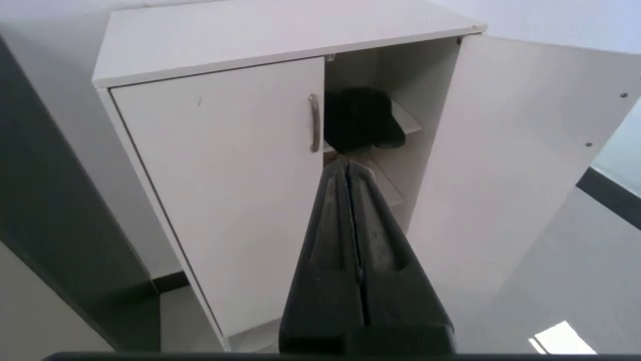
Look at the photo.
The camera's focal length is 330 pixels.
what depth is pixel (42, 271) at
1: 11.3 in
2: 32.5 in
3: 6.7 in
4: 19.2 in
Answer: 4: 19.2 in
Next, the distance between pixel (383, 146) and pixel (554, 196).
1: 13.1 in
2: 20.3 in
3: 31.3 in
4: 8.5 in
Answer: 1: 13.1 in
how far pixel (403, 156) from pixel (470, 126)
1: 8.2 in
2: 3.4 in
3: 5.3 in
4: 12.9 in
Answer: 1: 8.2 in
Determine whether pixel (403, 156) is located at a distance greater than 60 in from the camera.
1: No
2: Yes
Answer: 1: No
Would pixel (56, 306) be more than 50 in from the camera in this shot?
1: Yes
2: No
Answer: 2: No
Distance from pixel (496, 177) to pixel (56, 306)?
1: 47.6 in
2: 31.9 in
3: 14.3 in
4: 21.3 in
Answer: 2: 31.9 in
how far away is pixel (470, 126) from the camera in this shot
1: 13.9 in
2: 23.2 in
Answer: 2: 23.2 in
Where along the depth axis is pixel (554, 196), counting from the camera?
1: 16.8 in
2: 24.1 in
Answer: 2: 24.1 in
